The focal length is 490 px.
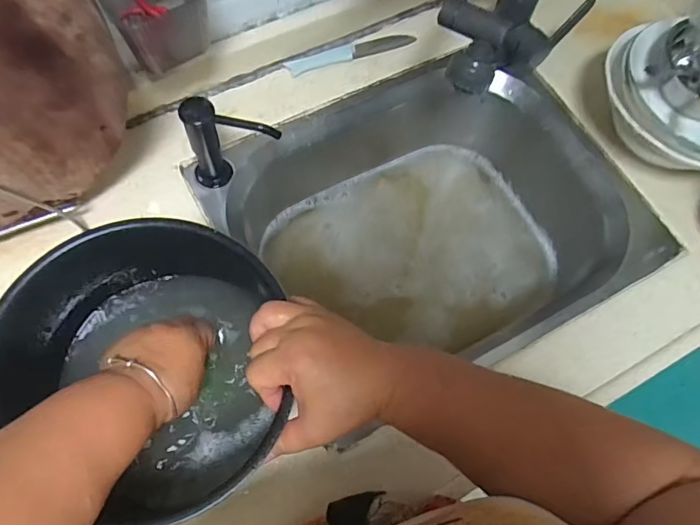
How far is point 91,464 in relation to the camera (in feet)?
0.901

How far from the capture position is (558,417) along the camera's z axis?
1.002ft

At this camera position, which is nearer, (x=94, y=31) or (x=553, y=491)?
(x=553, y=491)

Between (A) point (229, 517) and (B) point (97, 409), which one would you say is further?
(A) point (229, 517)

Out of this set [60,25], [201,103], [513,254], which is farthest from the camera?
[513,254]

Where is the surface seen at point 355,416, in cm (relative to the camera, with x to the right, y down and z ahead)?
(0.3, 10.5, 32.1)

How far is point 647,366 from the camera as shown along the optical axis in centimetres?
55.2

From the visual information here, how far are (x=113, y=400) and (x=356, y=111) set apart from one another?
53.7cm

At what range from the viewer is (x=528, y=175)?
0.785 metres

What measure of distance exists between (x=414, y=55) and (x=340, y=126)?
145mm

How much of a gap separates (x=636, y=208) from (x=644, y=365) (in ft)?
0.690

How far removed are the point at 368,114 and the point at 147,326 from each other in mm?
479

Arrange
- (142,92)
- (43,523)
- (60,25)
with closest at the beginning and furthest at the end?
(43,523), (60,25), (142,92)

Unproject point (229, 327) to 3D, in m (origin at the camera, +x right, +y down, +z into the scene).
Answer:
(-0.112, 0.062, 0.444)

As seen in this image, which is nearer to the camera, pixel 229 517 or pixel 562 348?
pixel 229 517

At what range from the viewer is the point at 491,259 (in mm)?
774

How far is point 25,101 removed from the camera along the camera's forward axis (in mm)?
422

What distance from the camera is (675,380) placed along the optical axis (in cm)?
77.2

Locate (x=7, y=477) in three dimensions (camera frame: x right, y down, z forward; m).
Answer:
(-0.179, 0.112, 0.237)

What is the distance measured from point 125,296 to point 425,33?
55.6 centimetres

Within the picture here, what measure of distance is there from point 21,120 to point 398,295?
49.7 cm

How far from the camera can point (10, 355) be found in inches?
14.64

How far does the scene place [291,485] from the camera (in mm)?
473
